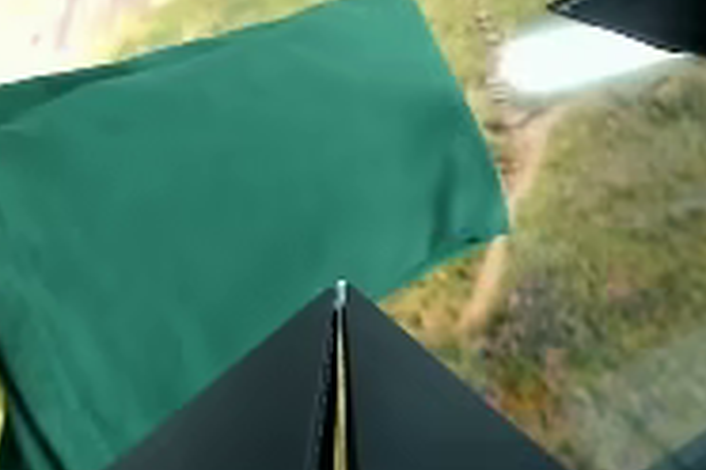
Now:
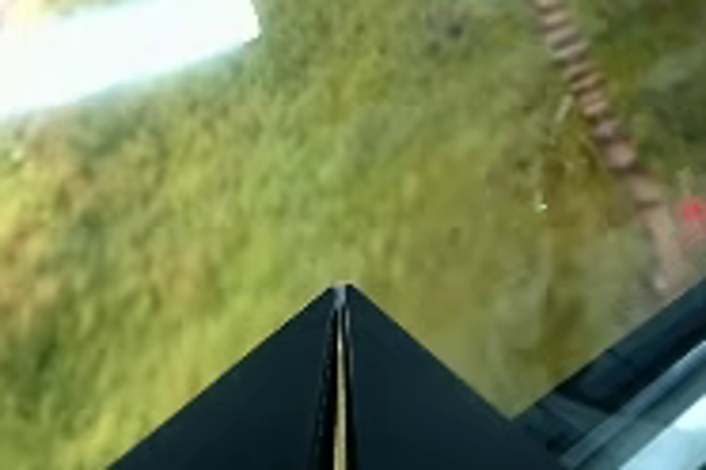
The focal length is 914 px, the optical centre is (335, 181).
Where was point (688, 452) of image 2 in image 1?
out of view
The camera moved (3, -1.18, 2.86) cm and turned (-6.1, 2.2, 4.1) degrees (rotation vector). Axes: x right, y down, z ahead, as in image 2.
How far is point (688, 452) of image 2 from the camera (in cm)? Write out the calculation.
Same point in image 1: out of view, so can't triangulate
Estimated depth ≈ 67.3 cm
